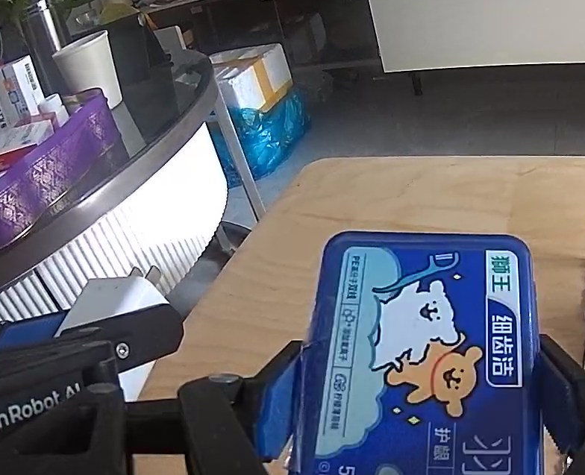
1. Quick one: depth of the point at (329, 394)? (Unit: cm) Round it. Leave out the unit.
11
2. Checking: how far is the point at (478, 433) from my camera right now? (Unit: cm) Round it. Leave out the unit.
10
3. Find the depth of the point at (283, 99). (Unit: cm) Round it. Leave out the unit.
143
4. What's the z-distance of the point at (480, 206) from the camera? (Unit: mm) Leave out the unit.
430
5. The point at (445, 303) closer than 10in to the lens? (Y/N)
Y.
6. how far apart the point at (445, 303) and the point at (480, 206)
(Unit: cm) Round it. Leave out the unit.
34
